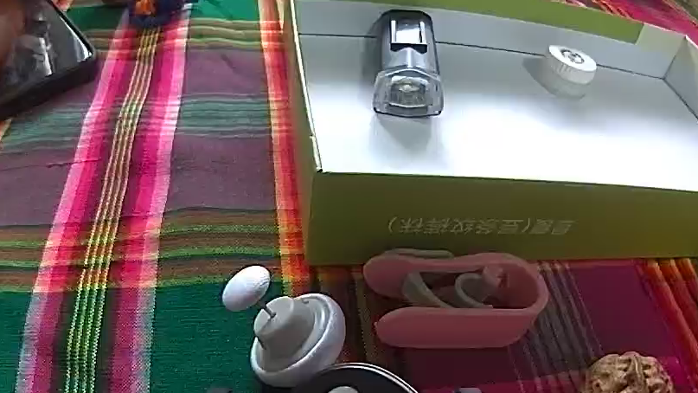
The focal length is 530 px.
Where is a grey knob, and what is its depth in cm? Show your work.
Pixel: (296, 344)
Edge pixels: (252, 341), (343, 341)
Apparent span = 343 − 252 = 91 px
Actual span ≈ 2.1 cm
Depth = focal length × actual span / apparent span = 530 × 2.1 / 91 = 12.2 cm
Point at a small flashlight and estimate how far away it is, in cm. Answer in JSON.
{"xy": [406, 67], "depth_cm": 19.1}
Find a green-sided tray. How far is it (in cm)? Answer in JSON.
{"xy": [560, 218], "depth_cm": 14.9}
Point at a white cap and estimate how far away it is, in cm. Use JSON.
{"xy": [566, 67], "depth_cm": 22.5}
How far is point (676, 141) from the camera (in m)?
0.234
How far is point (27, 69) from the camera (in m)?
0.194
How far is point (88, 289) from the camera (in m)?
0.142
